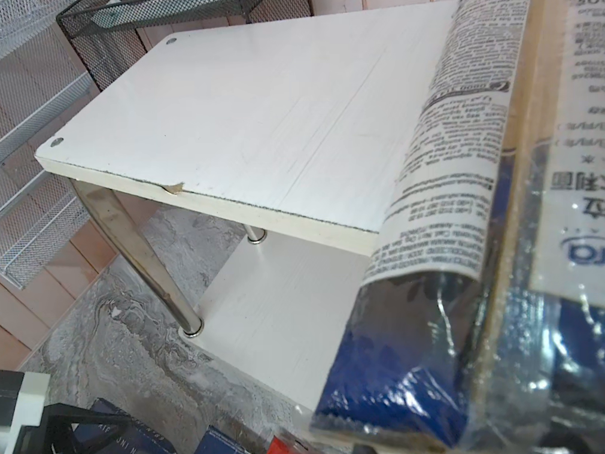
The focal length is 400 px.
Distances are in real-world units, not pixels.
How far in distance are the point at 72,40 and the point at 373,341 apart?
2.020 ft

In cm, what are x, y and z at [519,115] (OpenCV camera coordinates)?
(7.4, -3.6, 15.4)

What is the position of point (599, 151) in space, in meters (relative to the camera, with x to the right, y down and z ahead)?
(0.085, -0.020, 0.132)

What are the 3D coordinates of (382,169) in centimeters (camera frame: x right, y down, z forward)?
(3.5, -2.4, 19.4)

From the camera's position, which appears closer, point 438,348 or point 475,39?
point 438,348

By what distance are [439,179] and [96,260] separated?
0.810m

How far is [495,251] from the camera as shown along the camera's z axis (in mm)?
121

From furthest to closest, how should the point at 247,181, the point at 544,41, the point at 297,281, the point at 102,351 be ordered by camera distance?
the point at 102,351, the point at 297,281, the point at 247,181, the point at 544,41

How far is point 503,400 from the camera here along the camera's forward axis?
0.097 m

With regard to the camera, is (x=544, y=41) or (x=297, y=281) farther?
(x=297, y=281)

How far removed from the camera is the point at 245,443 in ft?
1.530

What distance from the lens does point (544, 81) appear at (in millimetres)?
161

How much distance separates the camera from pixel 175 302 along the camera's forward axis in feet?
1.524

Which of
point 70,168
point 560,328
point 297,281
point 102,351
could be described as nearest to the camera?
point 560,328

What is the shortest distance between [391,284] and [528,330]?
0.034 m

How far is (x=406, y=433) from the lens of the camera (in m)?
0.100

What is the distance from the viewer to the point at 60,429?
1.183ft

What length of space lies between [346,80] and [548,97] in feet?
0.416

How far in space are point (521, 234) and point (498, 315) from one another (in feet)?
0.082

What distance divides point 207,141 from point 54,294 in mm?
662

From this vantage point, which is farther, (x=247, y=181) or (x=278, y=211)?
(x=247, y=181)

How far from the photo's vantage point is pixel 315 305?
49.6 centimetres

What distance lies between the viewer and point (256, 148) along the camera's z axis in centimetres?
23.4
